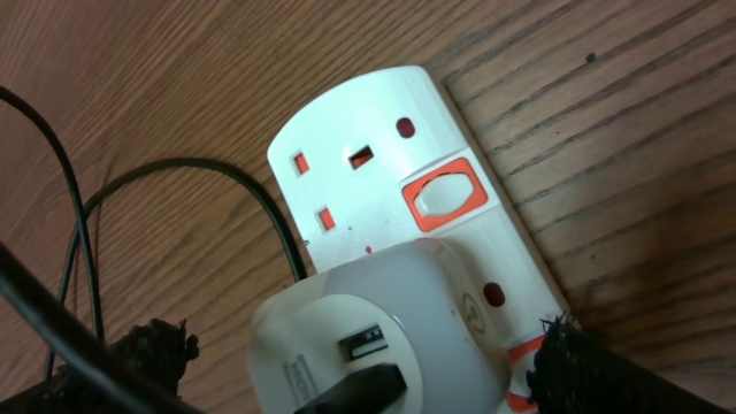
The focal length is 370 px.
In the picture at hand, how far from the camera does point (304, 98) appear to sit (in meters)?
0.17

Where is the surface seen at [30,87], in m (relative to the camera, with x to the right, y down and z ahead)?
(-0.264, -0.093, 0.293)

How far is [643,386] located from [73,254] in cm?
32.7

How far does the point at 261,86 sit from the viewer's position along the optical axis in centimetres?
17.7

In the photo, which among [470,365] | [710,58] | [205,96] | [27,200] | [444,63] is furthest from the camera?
[27,200]

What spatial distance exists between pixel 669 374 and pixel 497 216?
6.6cm

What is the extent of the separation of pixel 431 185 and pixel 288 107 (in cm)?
8.8

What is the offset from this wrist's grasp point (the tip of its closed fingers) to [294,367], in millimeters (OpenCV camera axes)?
(-18, 7, 1)

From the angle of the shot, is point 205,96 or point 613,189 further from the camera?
point 205,96

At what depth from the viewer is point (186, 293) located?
0.21 meters

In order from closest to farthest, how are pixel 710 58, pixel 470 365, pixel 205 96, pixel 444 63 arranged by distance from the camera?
pixel 470 365 < pixel 710 58 < pixel 444 63 < pixel 205 96

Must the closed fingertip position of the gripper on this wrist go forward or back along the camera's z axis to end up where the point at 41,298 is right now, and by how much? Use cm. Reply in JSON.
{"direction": "back", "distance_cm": 3.5}

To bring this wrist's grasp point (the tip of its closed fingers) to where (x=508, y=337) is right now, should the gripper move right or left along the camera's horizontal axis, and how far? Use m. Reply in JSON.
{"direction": "right", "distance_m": 0.040}

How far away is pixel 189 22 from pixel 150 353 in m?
0.18

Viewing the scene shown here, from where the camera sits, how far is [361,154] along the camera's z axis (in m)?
0.12

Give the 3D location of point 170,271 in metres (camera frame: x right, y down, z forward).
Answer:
(-0.113, 0.039, 0.217)

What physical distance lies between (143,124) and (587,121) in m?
0.23

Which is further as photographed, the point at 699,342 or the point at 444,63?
the point at 444,63

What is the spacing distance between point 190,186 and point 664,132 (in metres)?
0.21

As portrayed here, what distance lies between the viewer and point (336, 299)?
88 millimetres

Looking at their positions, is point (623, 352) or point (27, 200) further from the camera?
point (27, 200)

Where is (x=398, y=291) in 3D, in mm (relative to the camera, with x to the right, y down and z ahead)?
(7, 19, 83)

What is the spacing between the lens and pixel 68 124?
0.27 m

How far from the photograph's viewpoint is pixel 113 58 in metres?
0.24

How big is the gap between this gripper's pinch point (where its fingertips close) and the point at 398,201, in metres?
0.04

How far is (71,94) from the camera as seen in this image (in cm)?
26.3

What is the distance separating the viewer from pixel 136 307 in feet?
0.77
